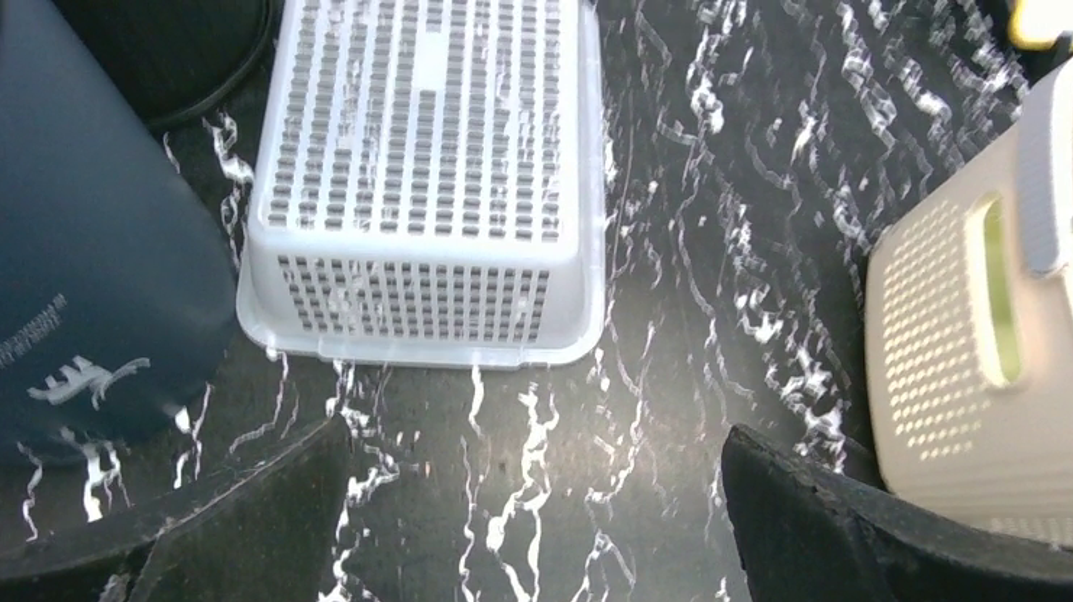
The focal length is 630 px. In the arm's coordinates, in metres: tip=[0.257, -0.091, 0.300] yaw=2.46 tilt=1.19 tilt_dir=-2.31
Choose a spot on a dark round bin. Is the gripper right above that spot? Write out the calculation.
Dark round bin: at (86, 266)
Where the gripper would land: (483, 512)
Error right in the picture ≈ -0.186 m
Error up in the picture ≈ 0.093 m
Picture right, in the arm's axes = (cos(yaw), sin(yaw)) = (cos(2.46), sin(2.46)) = (-0.777, 0.630)
Picture up, in the arm's axes = (-sin(yaw), cos(yaw)) = (-0.630, -0.777)
Move = error right × picture right + error up × picture up = -0.186 × (-0.777, 0.630) + 0.093 × (-0.630, -0.777) = (0.086, -0.189) m
Goal = tip + move = (0.257, -0.091) + (0.086, -0.189) = (0.343, -0.280) m
Length of the move = √(0.086² + (-0.189)²) = 0.208 m
Lined up (within 0.02 m)? 0.208 ≥ 0.02, so no
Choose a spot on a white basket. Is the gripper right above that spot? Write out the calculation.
White basket: at (423, 256)
Where the gripper would land: (483, 512)
Error right in the picture ≈ -0.045 m
Error up in the picture ≈ 0.139 m
Picture right, in the arm's axes = (cos(yaw), sin(yaw)) = (cos(2.46), sin(2.46)) = (-0.777, 0.630)
Picture up, in the arm's axes = (-sin(yaw), cos(yaw)) = (-0.630, -0.777)
Move = error right × picture right + error up × picture up = -0.045 × (-0.777, 0.630) + 0.139 × (-0.630, -0.777) = (-0.053, -0.136) m
Goal = tip + move = (0.257, -0.091) + (-0.053, -0.136) = (0.204, -0.227) m
Length of the move = √((-0.053)² + (-0.136)²) = 0.146 m
Lined up (within 0.02 m)? 0.146 ≥ 0.02, so no
